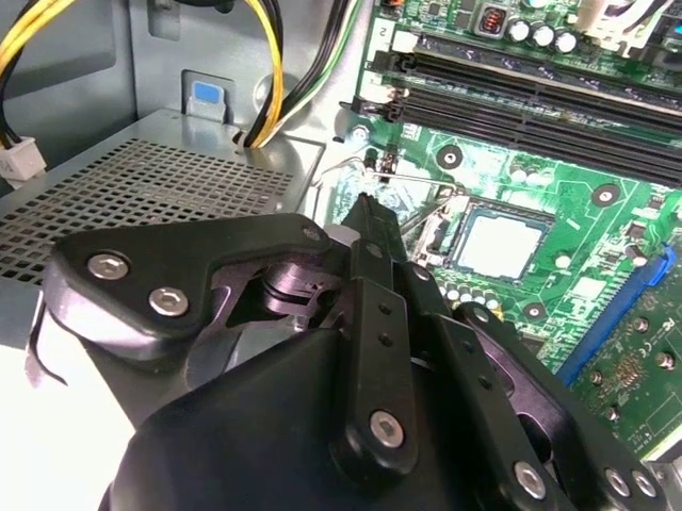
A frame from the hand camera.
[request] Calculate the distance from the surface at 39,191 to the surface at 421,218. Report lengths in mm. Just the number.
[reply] 161
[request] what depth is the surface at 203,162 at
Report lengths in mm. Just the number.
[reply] 172
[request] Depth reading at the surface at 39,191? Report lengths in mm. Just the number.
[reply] 134
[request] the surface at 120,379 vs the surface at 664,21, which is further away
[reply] surface at 664,21
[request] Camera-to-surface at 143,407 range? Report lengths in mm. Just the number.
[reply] 65
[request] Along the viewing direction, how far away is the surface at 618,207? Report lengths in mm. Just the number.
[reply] 198
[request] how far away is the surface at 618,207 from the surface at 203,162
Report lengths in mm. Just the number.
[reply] 190
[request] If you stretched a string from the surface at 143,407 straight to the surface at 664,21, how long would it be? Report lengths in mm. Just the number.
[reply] 190
